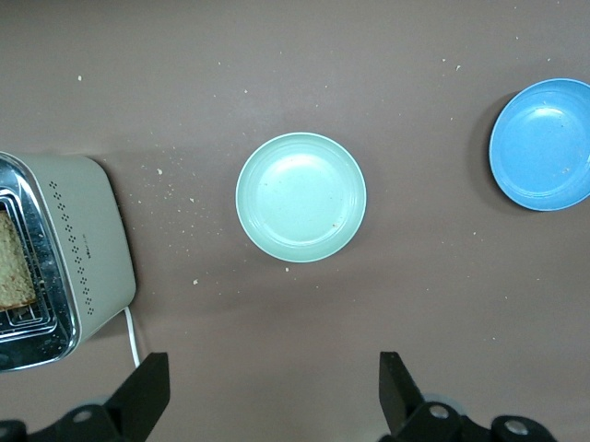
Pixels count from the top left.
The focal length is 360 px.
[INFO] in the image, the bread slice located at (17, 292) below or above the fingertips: above
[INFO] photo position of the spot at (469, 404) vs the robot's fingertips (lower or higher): lower
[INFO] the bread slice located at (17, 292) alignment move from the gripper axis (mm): left by 297, down by 31
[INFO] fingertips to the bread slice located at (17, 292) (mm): 371
